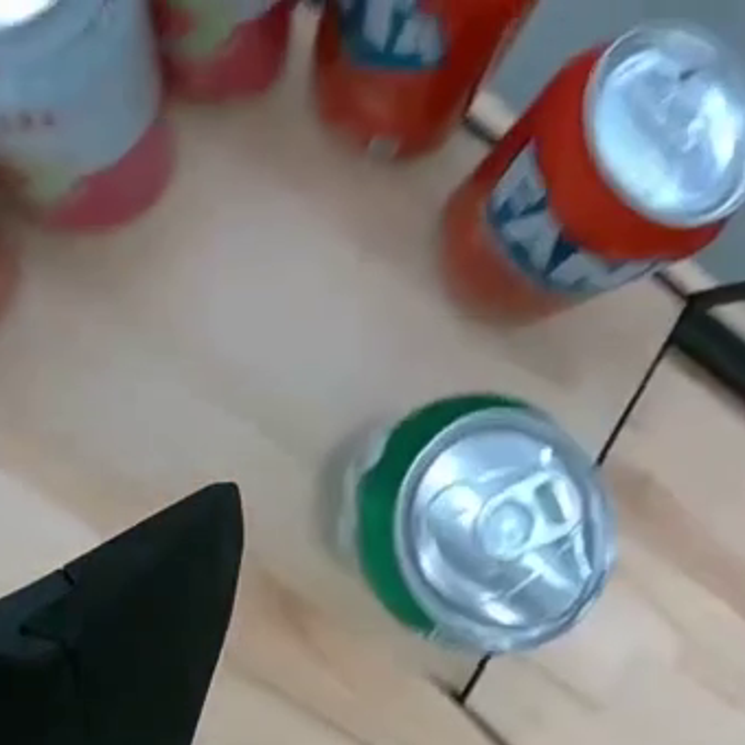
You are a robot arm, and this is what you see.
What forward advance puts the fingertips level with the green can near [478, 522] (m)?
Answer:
0.061 m.
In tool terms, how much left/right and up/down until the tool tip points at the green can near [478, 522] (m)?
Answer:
Move 0.000 m left and 0.037 m down to align with the green can near [478, 522].
